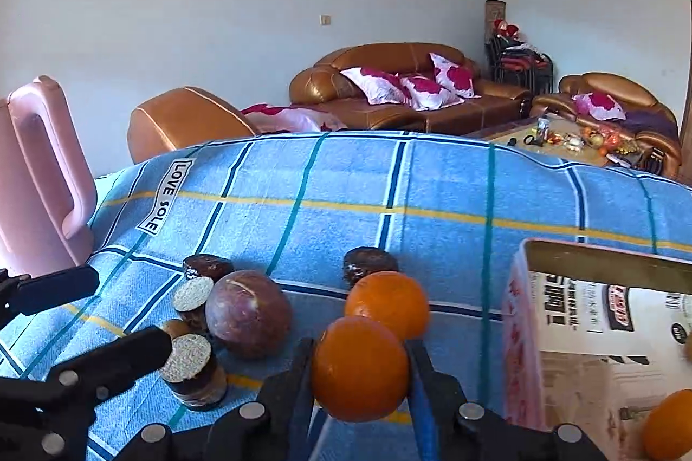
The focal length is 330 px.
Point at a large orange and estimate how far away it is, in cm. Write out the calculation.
Location: (358, 361)
Edges: (311, 369), (408, 369)
Span in the image = 408 - 311 = 97 px
Physical span: about 3.1 cm
Depth = focal length * physical span / span in the image = 330 * 3.1 / 97 = 10.5 cm
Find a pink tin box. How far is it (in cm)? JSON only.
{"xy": [563, 255], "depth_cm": 18.3}
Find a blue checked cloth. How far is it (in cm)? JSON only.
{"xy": [279, 204], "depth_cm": 27.8}
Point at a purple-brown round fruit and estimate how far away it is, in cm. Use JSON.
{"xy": [250, 314], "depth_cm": 16.1}
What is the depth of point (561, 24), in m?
2.535
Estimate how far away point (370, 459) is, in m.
0.132
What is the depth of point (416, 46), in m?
2.502
